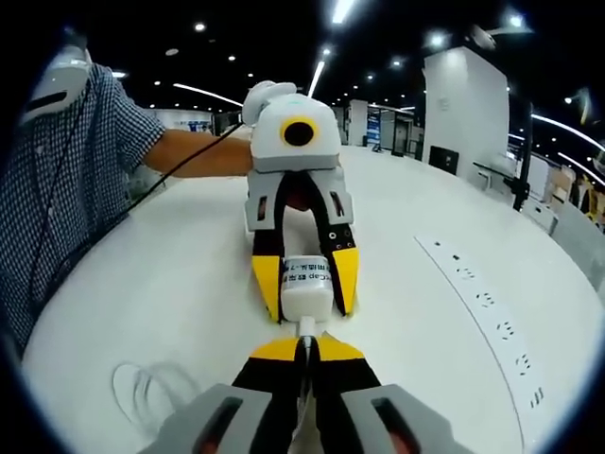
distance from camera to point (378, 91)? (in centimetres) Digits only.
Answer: 453
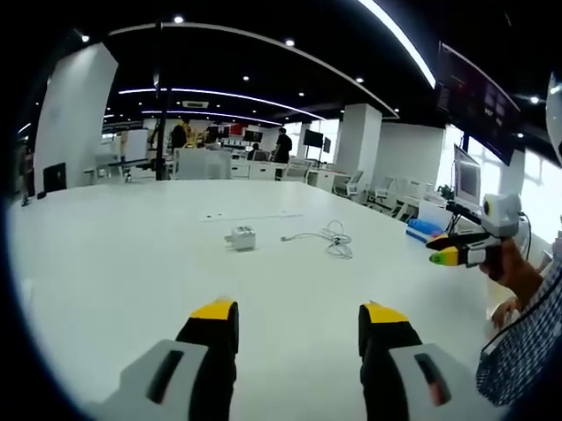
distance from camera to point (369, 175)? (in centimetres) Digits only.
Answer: 415
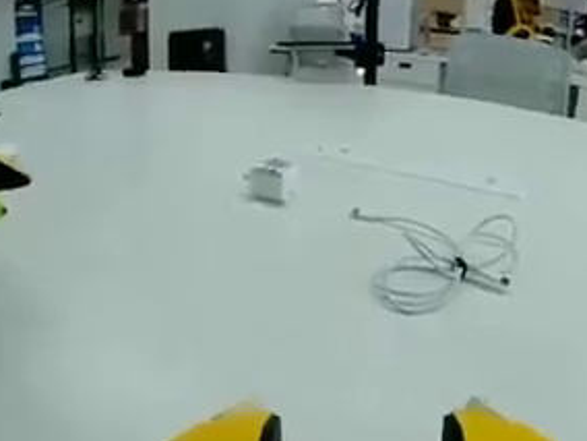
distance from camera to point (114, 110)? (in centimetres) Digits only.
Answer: 87
